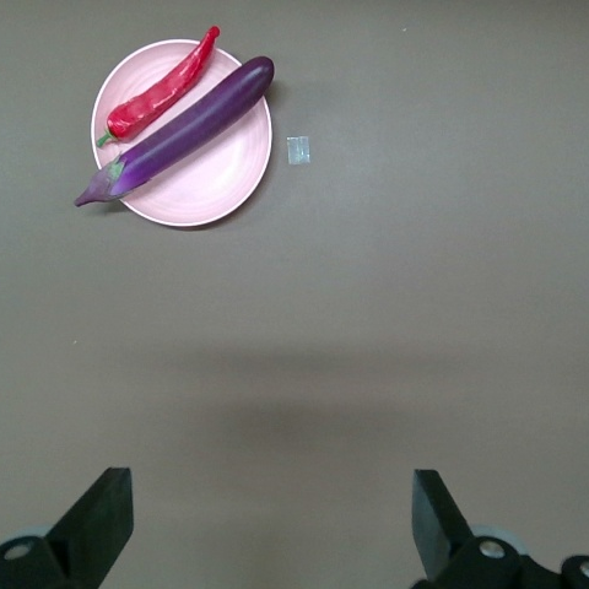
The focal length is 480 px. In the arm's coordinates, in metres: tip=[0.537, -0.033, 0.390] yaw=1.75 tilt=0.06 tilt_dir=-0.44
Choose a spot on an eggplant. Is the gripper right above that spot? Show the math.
Eggplant: pixel (215, 113)
Spot straight below the gripper: (308, 305)
Offset right in the image ≈ -0.092 m
Offset up in the image ≈ 0.210 m
Image right, in the arm's axes = (cos(yaw), sin(yaw)) = (cos(1.75), sin(1.75)) = (-0.178, 0.984)
Image up, in the arm's axes = (-sin(yaw), cos(yaw)) = (-0.984, -0.178)
Move = offset right * image right + offset up * image up = -0.092 * (-0.178, 0.984) + 0.210 * (-0.984, -0.178) = (-0.190, -0.128) m
Goal = tip + move = (0.537, -0.033) + (-0.190, -0.128) = (0.347, -0.161) m
Distance to move = sqrt((-0.190)^2 + (-0.128)^2) = 0.229 m
Lined up (within 0.02 m)? 0.229 >= 0.02, so no
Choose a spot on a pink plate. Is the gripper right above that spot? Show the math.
Pink plate: pixel (198, 190)
Spot straight below the gripper: (308, 305)
Offset right in the image ≈ -0.124 m
Offset up in the image ≈ 0.135 m
Image right, in the arm's axes = (cos(yaw), sin(yaw)) = (cos(1.75), sin(1.75)) = (-0.178, 0.984)
Image up, in the arm's axes = (-sin(yaw), cos(yaw)) = (-0.984, -0.178)
Move = offset right * image right + offset up * image up = -0.124 * (-0.178, 0.984) + 0.135 * (-0.984, -0.178) = (-0.111, -0.146) m
Goal = tip + move = (0.537, -0.033) + (-0.111, -0.146) = (0.426, -0.179) m
Distance to move = sqrt((-0.111)^2 + (-0.146)^2) = 0.183 m
Lined up (within 0.02 m)? 0.183 >= 0.02, so no
